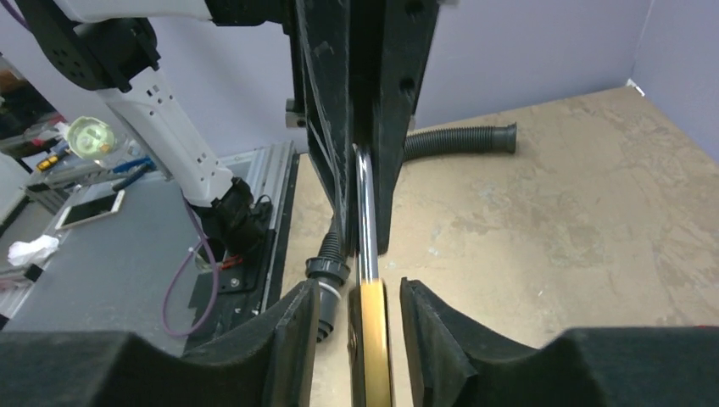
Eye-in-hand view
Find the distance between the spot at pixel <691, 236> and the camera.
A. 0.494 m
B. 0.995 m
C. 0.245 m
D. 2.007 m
A.

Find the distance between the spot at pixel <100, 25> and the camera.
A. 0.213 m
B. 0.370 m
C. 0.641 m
B.

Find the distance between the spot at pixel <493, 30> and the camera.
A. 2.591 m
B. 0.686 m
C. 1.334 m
B.

